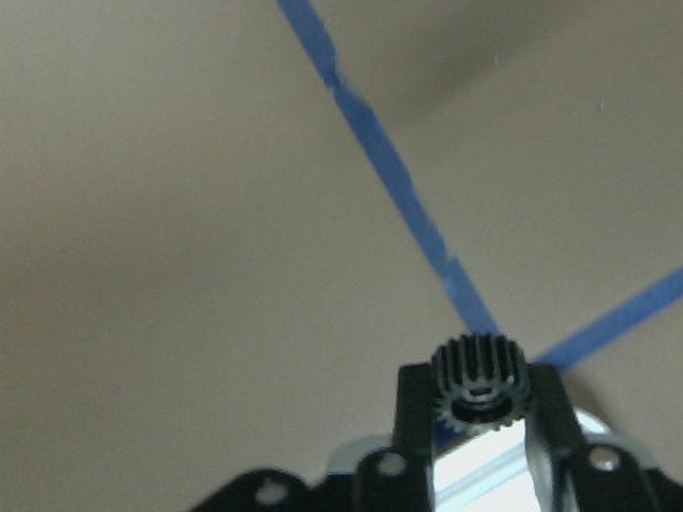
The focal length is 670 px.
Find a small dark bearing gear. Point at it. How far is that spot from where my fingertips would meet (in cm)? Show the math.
Where the fingertips would meet: pixel (477, 407), depth ≈ 16.0 cm
Small dark bearing gear: pixel (480, 368), depth ≈ 14.6 cm
Ahead = object depth − fingertip depth = 14.6 − 16.0 = -1.4 cm
Right of the fingertips ≈ 0.0 cm
Down from the fingertips ≈ -1.4 cm
Total distance = √(ahead² + right² + down²) = √((-1.4)² + 0.0² + (-1.4)²) = 2.0 cm
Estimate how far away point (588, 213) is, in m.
0.242
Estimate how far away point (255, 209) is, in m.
0.239
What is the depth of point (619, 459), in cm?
11.3
